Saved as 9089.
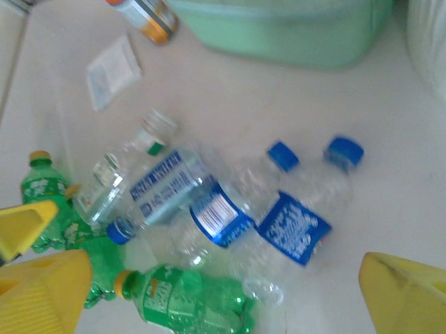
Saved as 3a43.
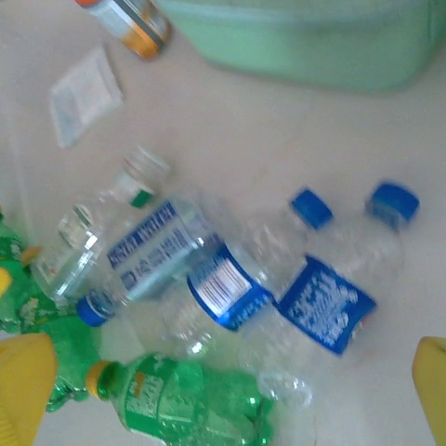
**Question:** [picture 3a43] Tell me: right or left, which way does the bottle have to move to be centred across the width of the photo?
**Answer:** left

